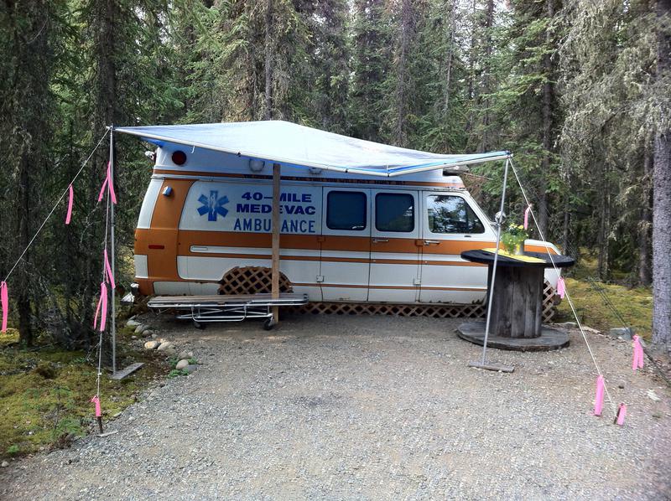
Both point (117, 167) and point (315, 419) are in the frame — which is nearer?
point (315, 419)

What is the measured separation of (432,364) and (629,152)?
508cm

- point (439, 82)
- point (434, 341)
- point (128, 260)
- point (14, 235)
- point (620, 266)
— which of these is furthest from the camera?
point (439, 82)

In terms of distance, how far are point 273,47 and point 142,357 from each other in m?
9.87

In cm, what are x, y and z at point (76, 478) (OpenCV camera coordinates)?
(-176, 155, 330)

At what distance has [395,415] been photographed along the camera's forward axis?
174 inches

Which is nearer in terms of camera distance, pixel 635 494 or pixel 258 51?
pixel 635 494

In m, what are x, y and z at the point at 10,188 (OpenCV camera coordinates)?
(-3.52, -0.67, 5.26)

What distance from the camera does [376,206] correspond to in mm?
7742

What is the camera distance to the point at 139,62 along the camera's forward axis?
610 cm

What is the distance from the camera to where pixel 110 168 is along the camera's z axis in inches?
194

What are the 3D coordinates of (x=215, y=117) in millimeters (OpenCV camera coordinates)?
(-3638, -4018, 14680)

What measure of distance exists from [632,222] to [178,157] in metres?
11.9

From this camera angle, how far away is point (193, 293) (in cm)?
752

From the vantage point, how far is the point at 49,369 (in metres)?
5.07

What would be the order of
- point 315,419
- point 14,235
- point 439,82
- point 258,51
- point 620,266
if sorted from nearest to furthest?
point 315,419 < point 14,235 < point 258,51 < point 620,266 < point 439,82

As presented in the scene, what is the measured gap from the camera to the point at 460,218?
25.5 feet

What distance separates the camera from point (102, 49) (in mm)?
5312

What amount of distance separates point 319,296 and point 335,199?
158 centimetres

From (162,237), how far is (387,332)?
12.0 feet

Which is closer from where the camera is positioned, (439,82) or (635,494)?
(635,494)

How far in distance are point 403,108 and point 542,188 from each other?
808 cm

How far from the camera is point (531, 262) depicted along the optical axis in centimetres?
618
